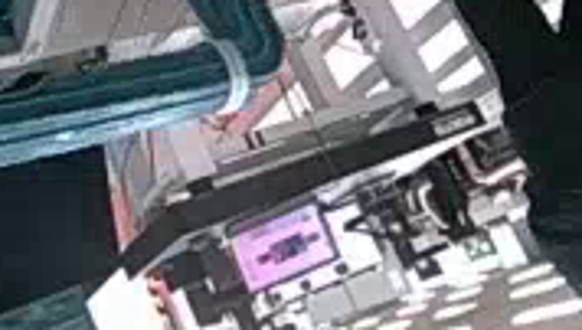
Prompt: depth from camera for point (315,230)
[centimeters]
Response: 233.0cm.

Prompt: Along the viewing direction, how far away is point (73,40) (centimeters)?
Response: Around 71.4cm.

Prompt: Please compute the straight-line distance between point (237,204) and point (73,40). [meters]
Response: Somewhere around 1.368m.

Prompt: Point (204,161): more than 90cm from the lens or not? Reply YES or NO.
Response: YES

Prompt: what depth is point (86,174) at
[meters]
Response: I'd say 2.531m.

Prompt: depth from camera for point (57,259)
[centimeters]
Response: About 242.5cm from the camera.

